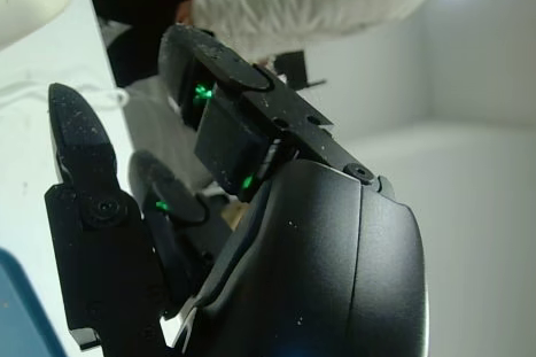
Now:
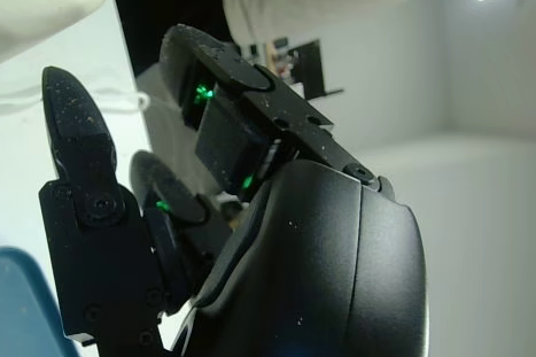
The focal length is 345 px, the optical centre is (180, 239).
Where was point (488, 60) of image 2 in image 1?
[467, 48]
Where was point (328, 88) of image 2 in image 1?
[311, 80]
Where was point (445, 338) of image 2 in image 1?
[432, 323]
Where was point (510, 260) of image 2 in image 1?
[492, 244]
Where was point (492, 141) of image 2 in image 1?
[473, 129]
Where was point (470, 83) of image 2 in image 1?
[450, 72]
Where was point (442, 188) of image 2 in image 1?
[425, 177]
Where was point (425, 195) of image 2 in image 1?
[409, 184]
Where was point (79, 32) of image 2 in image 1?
[55, 30]
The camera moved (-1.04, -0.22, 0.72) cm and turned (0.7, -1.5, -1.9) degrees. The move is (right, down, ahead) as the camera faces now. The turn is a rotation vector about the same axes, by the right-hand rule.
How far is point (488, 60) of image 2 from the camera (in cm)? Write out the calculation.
Same point in image 1: (467, 48)
Lens distortion: too large to triangulate
Estimated depth: about 267.4 cm
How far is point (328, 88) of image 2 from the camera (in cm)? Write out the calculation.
Same point in image 1: (311, 80)
Lens distortion: small
Without the rotation = (311, 80) rotated by (-0.7, 1.5, 1.9) degrees = (326, 88)
Shift in x = 326 - 328 = -2 px, too small to triangulate
Estimated depth: about 311.7 cm
